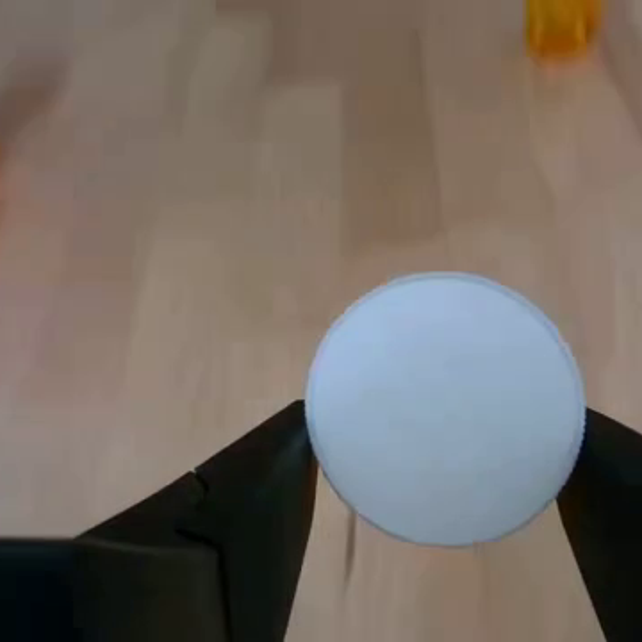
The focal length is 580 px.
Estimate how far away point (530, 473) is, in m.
0.10
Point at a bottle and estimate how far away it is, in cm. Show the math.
Position in the image: (562, 27)
Edge pixels: (526, 30), (594, 30)
Size in pixels = 594 - 526 = 68 px
Actual size ≈ 3.5 cm
Distance = focal length · actual size / size in pixels = 580 · 3.5 / 68 = 29.9 cm
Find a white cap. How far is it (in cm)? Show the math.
Position in the image: (448, 386)
Edge pixels: (307, 409), (584, 409)
Size in pixels = 584 - 307 = 277 px
Actual size ≈ 4.6 cm
Distance = focal length · actual size / size in pixels = 580 · 4.6 / 277 = 9.6 cm
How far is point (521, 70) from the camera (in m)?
0.31
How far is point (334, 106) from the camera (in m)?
0.32
